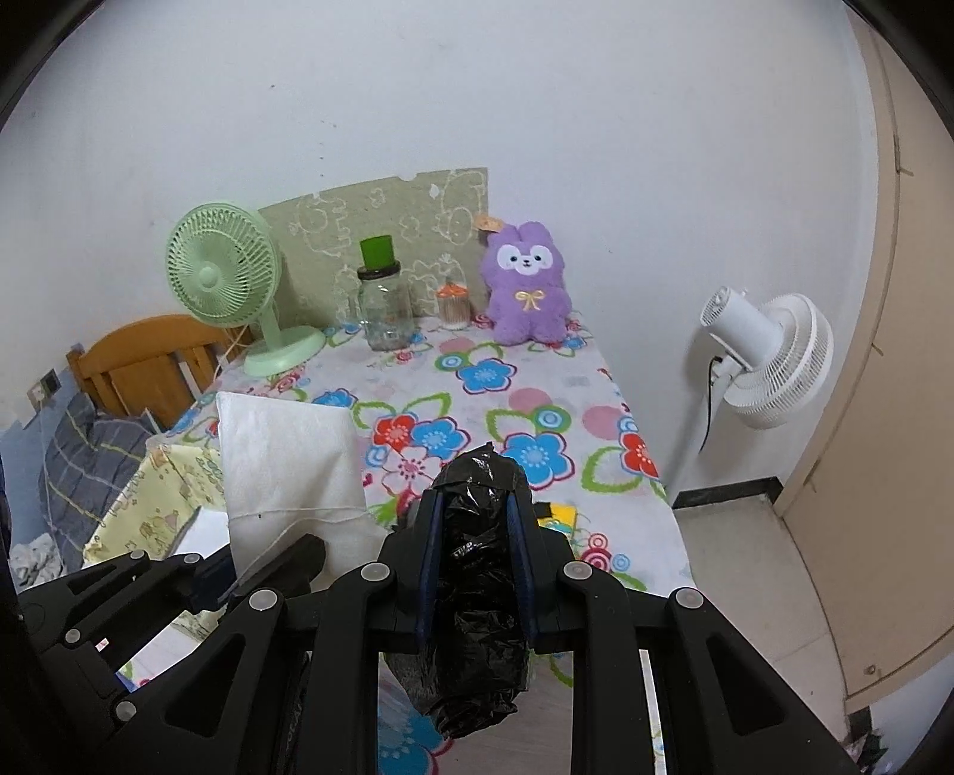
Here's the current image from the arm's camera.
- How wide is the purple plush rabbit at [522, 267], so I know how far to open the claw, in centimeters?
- 12.4 centimeters.
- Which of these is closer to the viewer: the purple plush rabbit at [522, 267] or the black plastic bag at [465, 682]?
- The black plastic bag.
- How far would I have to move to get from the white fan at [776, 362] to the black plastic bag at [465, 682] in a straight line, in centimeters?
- 69.7 centimeters.
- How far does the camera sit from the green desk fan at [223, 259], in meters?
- 0.413 meters.
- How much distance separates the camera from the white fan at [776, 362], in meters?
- 0.489 meters.
